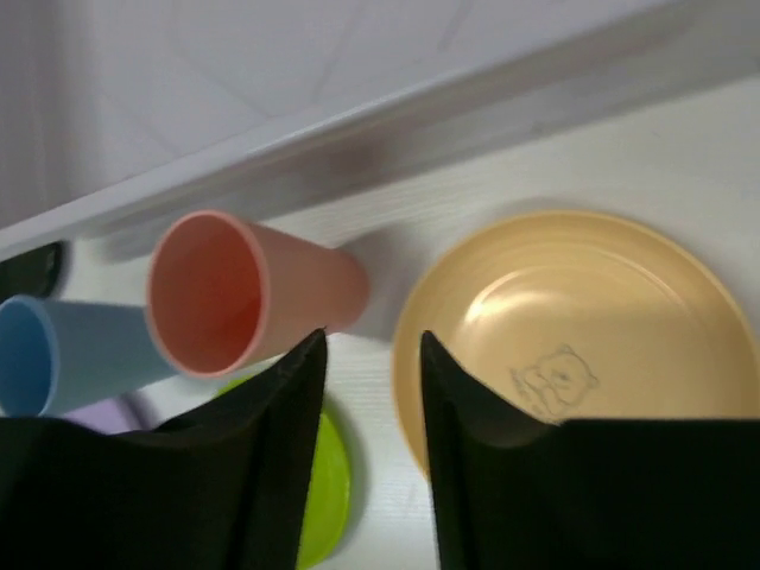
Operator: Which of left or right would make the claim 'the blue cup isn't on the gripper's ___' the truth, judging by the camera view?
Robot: right
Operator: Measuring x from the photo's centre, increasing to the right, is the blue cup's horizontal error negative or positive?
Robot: negative
